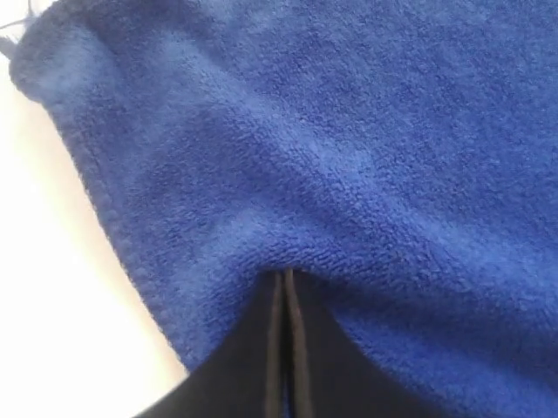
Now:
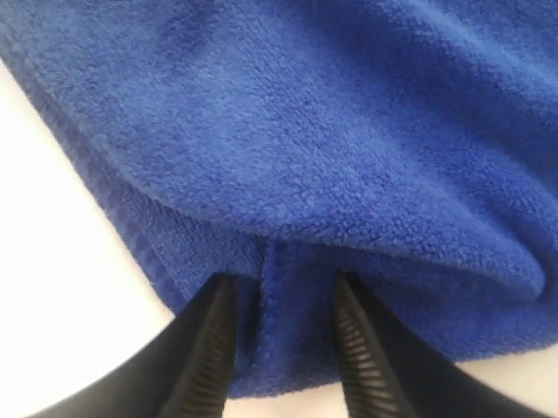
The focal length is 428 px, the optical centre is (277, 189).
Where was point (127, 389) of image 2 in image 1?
on the gripper
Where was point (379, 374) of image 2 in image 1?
on the gripper
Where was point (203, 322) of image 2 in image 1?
on the gripper
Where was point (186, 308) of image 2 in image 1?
on the gripper
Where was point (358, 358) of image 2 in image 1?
on the gripper
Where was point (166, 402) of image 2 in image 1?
on the gripper
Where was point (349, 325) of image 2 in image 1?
on the gripper
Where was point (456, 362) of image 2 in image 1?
on the gripper
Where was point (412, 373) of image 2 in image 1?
on the gripper
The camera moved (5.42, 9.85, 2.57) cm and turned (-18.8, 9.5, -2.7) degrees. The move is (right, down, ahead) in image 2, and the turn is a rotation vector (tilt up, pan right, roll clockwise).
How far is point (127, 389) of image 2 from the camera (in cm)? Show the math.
Same point in image 1: it moves with the camera, so can't triangulate
Estimated depth ≈ 6.6 cm
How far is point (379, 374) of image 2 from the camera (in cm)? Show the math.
Same point in image 1: it moves with the camera, so can't triangulate
Estimated depth ≈ 8.8 cm
